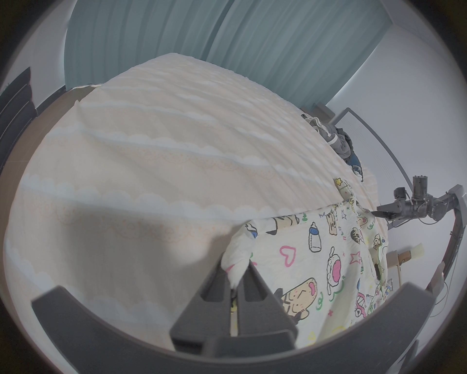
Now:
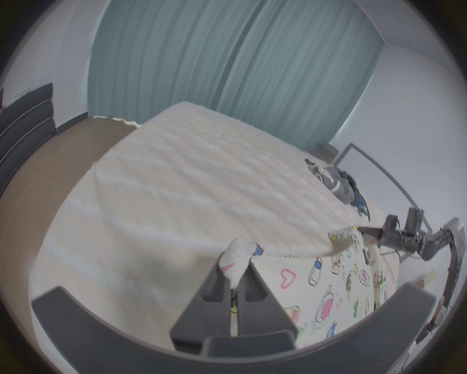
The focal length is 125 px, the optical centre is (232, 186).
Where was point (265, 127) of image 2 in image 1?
[259, 82]
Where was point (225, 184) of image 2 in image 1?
[227, 109]
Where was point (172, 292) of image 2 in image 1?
[171, 202]
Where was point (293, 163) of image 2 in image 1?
[290, 112]
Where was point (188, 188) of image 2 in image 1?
[187, 107]
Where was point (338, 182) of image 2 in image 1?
[335, 135]
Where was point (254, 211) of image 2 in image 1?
[260, 135]
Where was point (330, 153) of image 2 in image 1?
[326, 115]
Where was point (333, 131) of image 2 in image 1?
[330, 93]
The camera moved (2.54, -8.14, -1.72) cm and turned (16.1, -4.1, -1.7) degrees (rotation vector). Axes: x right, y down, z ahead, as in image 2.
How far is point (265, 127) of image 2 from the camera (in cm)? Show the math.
Same point in image 1: (259, 82)
Lens distortion: too large to triangulate
Depth by eye ≈ 133.1 cm
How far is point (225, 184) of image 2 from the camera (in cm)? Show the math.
Same point in image 1: (227, 109)
Lens distortion: too large to triangulate
Depth by eye ≈ 28.1 cm
